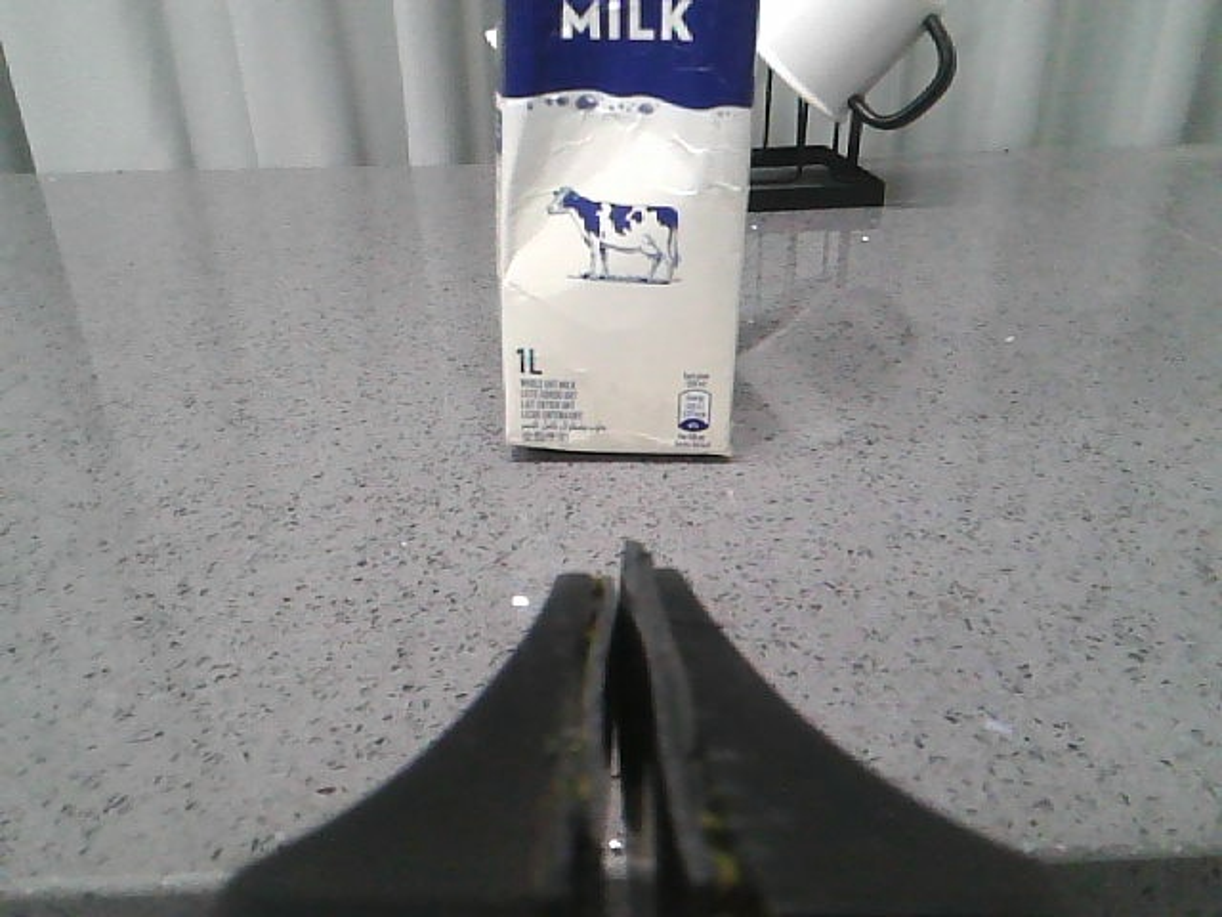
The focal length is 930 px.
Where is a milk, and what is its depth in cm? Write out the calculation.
Position in the image: (625, 94)
Edges: (498, 222), (744, 227)
Apparent size = √((744 − 498)² + (227 − 222)²) = 246 px
True size ≈ 7.1 cm
Depth = focal length × true size / apparent size = 930 × 7.1 / 246 = 26.8 cm
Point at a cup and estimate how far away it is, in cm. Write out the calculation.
Position in the image: (829, 48)
Edges: (770, 64), (955, 64)
Apparent size = 955 − 770 = 185 px
True size ≈ 10.3 cm
Depth = focal length × true size / apparent size = 930 × 10.3 / 185 = 51.8 cm
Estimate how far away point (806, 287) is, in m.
0.46
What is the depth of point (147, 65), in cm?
70.6
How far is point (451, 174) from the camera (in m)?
0.71
